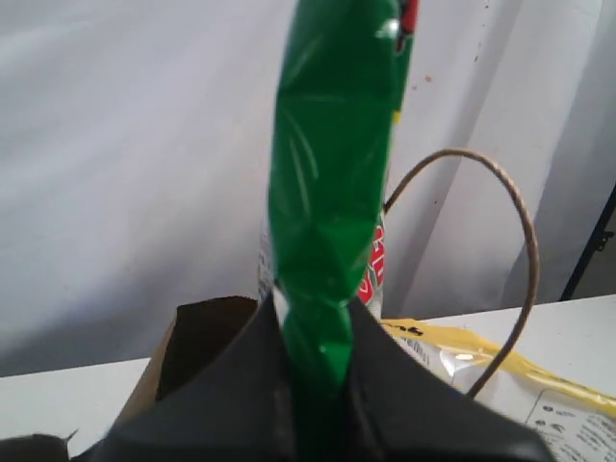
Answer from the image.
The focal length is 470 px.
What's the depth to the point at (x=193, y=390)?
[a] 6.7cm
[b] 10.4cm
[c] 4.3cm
a
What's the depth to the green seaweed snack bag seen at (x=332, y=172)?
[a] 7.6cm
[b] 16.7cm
a
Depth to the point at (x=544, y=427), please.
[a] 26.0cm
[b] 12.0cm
a
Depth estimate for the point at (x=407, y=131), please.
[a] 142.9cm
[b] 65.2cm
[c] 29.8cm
b
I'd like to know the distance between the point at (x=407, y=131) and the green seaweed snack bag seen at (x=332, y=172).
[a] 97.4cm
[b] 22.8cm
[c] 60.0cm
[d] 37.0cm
c
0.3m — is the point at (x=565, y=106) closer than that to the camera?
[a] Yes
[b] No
b
